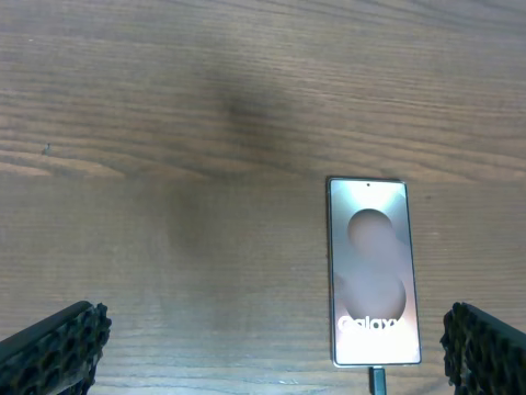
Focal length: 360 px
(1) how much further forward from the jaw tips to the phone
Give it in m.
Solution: 0.19 meters
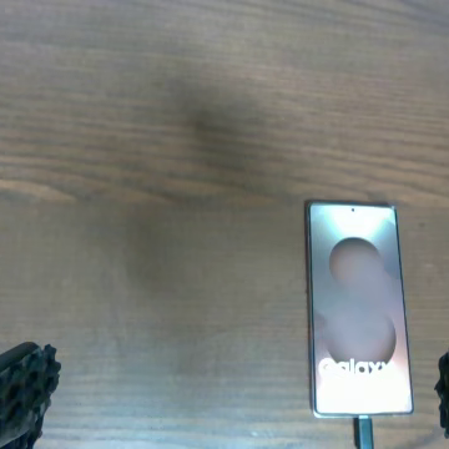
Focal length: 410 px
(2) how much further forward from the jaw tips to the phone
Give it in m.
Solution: 0.19 meters
